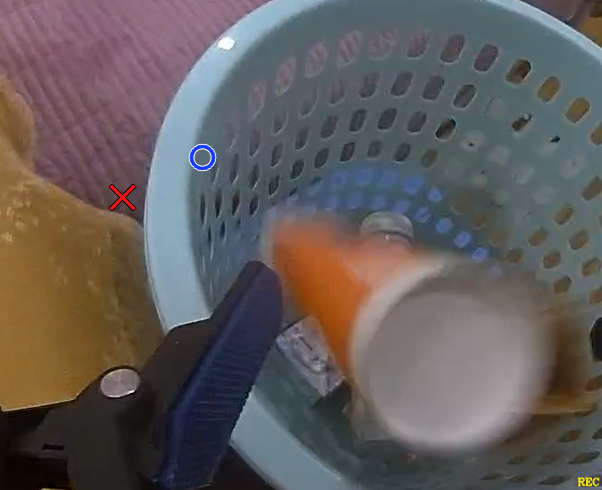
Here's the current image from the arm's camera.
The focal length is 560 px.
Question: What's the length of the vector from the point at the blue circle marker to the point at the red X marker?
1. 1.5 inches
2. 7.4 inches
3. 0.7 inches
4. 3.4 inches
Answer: 2

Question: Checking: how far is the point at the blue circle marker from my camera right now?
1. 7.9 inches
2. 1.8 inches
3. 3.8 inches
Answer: 1

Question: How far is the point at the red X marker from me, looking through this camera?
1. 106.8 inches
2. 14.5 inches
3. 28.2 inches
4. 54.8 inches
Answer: 2

